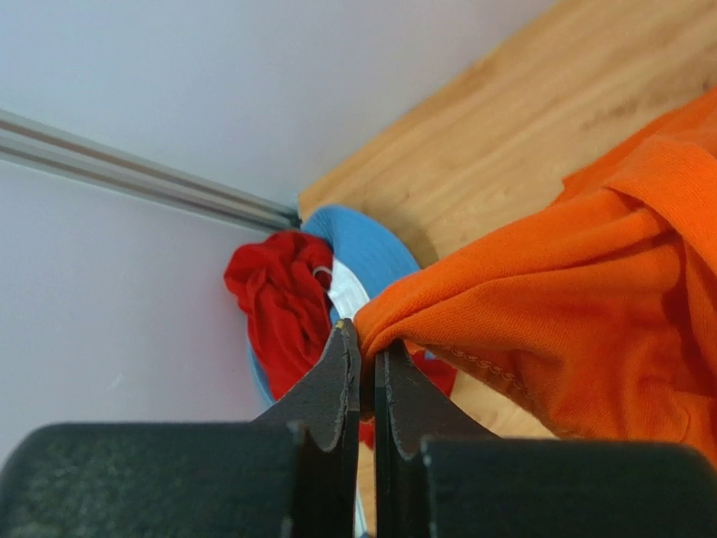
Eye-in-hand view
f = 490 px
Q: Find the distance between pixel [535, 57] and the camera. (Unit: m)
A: Close to 0.448 meters.
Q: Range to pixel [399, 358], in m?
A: About 0.109 meters.
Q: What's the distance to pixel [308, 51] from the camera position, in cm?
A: 43.8 centimeters.
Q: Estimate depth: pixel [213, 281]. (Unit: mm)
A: Maybe 557 millimeters.
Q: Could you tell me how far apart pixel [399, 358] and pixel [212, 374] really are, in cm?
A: roughly 43.7 centimeters
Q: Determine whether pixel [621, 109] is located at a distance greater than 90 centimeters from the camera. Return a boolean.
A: False
